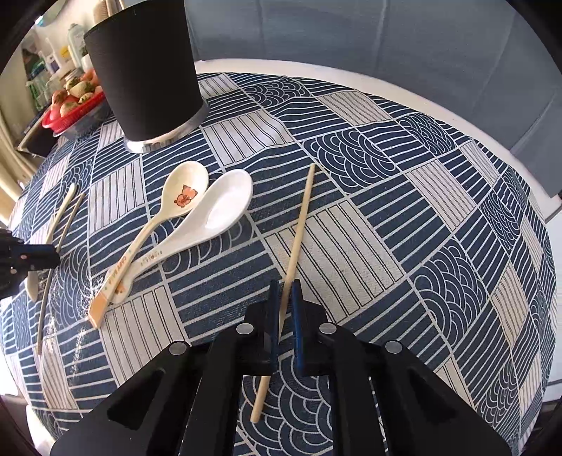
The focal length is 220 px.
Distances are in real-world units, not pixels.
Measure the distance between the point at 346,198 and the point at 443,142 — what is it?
0.20 meters

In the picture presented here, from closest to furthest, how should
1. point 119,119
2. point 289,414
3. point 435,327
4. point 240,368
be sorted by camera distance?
point 240,368 → point 289,414 → point 435,327 → point 119,119

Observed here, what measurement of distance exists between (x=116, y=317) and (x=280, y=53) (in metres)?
0.44

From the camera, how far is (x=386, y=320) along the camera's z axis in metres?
0.12

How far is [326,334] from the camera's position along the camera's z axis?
75mm

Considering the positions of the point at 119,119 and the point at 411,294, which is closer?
the point at 411,294

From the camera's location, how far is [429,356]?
10.5cm

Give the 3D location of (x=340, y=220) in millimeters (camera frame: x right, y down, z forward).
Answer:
(43, -9, 152)

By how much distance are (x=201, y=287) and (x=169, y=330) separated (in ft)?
0.12

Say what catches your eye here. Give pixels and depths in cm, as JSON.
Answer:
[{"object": "tall black utensil holder", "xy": [148, 70], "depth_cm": 12.2}, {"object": "plain white spoon", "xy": [225, 203], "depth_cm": 13.3}]

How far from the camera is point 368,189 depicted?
16.7 cm

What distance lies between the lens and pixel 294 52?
0.912ft

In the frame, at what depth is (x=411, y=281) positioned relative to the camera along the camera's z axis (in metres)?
0.13

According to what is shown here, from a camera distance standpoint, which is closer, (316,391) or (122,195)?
(316,391)

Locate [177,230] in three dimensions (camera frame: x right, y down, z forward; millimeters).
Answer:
(-72, -2, 138)

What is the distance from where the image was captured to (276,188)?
0.17 meters

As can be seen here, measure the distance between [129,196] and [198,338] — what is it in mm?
141

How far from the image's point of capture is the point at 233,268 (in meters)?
0.14
